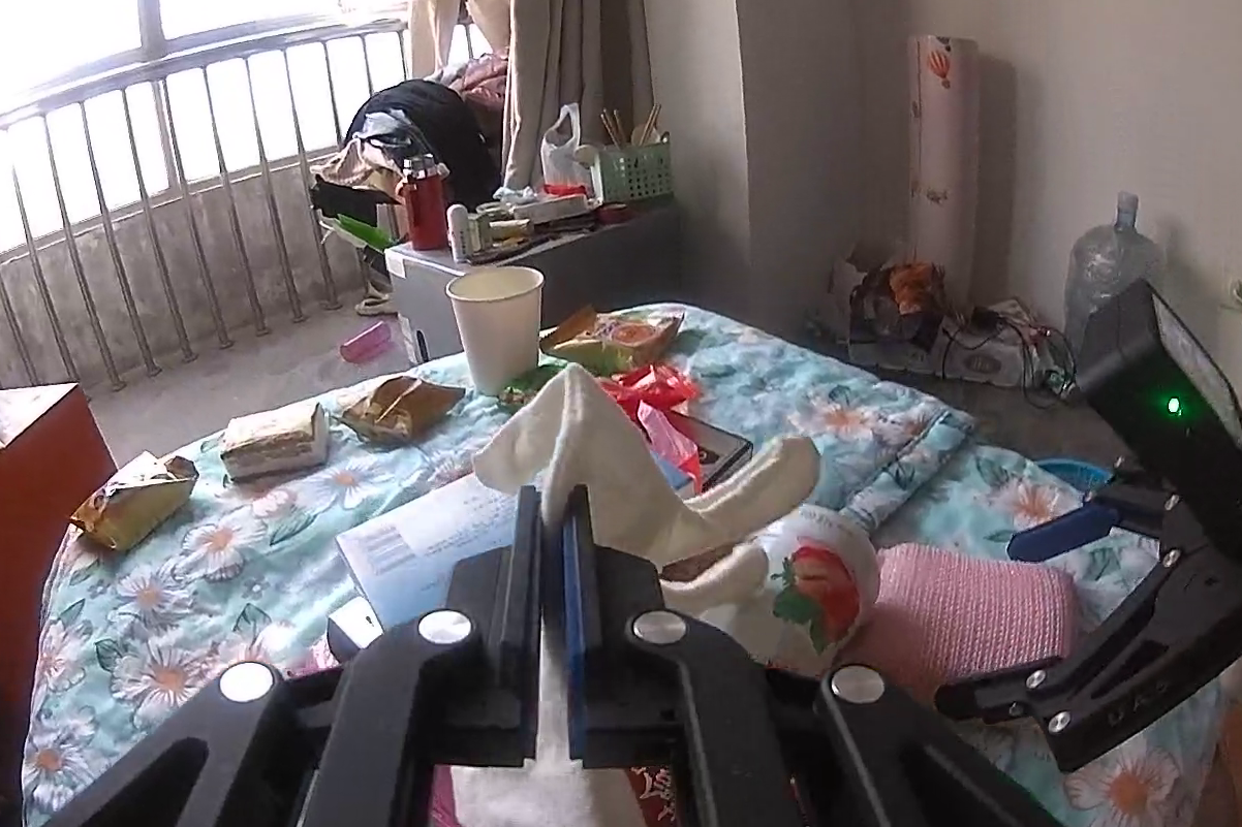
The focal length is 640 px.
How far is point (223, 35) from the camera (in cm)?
184.8
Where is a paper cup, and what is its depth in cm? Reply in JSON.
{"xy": [496, 301], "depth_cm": 43.5}
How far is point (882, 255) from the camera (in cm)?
167.3
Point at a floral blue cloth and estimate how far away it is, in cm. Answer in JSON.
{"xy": [243, 571], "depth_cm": 30.8}
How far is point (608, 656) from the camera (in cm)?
7.5
